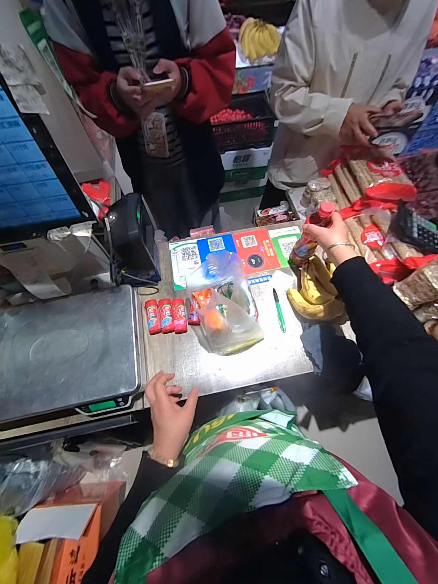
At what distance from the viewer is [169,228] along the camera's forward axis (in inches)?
48.52

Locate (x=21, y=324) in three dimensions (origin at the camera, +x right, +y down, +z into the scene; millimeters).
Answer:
(-483, 81, 555)

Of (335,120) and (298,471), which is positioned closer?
(298,471)

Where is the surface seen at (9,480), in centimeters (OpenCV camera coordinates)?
(-80.2, 71.9, 86.6)

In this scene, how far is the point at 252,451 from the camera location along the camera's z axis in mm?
261

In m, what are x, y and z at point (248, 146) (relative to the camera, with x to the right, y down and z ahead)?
(0.207, -1.033, 1.611)

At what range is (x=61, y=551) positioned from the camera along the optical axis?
32.37 inches

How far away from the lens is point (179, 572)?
17.9cm

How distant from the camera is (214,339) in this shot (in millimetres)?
551

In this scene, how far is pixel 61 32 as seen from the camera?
1.970ft

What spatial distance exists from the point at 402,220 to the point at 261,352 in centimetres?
53.8

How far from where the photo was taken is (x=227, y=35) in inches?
25.76

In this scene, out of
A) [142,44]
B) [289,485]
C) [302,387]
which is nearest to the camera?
[289,485]

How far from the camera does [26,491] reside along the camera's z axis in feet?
2.85

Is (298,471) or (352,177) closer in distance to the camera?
(298,471)

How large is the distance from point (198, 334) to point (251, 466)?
40.9 centimetres

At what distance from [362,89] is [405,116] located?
185 mm

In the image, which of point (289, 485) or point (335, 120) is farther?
point (335, 120)

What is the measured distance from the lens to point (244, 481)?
0.724ft

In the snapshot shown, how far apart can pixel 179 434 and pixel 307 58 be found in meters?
1.08

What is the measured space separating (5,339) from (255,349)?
1.996 feet

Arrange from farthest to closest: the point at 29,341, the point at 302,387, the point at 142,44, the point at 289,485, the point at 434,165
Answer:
the point at 302,387 > the point at 434,165 > the point at 142,44 > the point at 29,341 > the point at 289,485

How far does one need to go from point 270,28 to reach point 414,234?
171.9cm
